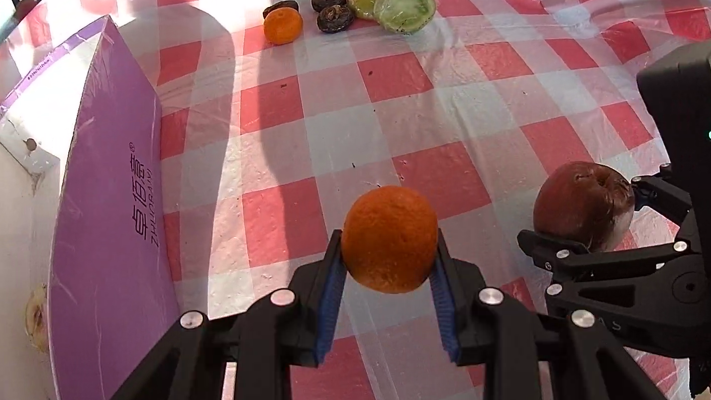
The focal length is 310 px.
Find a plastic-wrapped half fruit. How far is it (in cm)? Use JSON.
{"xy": [405, 8], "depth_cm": 28.2}
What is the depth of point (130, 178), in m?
0.148
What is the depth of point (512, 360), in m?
0.050
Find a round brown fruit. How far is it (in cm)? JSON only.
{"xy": [586, 201], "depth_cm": 14.0}
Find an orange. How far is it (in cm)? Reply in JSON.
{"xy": [391, 223], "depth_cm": 9.5}
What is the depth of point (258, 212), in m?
0.200
